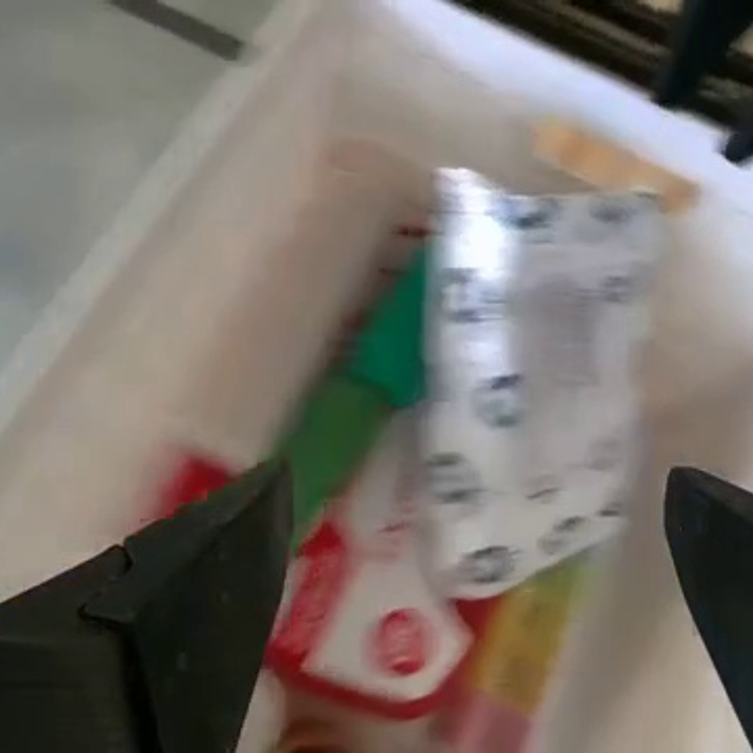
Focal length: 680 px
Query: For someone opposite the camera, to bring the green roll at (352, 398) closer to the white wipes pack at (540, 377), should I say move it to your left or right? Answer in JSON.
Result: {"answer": "left"}
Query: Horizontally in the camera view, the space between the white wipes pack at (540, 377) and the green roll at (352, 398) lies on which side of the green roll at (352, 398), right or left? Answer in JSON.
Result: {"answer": "right"}
